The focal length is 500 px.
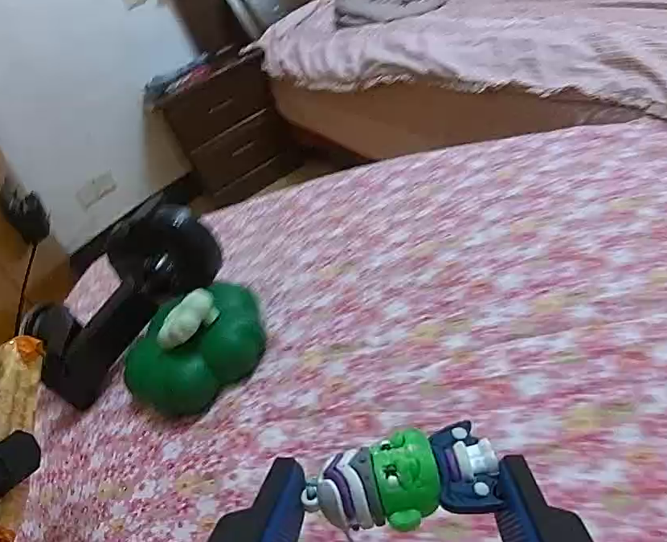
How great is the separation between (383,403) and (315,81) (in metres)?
1.369

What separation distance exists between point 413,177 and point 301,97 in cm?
133.8

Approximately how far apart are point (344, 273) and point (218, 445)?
12.7 cm

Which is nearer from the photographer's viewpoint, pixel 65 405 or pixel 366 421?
pixel 366 421

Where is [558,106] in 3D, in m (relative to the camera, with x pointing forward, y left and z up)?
(0.707, -0.350, 0.278)

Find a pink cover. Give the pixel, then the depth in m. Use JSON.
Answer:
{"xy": [597, 25], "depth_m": 0.747}

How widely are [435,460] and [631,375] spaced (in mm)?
116

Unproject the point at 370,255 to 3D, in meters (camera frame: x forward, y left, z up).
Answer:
(0.306, -0.023, 0.009)

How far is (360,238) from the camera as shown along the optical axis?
0.326 metres

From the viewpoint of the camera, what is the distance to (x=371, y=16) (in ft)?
4.599

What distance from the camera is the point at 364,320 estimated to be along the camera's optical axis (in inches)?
10.23

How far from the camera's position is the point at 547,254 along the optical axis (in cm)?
24.5

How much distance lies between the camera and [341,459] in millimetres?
111

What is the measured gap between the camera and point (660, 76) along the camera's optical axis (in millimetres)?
566

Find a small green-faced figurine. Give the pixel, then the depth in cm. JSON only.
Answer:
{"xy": [403, 479], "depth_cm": 10.4}

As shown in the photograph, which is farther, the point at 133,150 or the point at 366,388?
the point at 133,150

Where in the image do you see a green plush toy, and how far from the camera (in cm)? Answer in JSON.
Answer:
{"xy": [196, 352], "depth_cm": 25.9}

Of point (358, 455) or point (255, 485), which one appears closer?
point (358, 455)

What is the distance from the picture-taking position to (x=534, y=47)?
0.794 m

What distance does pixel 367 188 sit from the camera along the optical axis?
1.233 feet
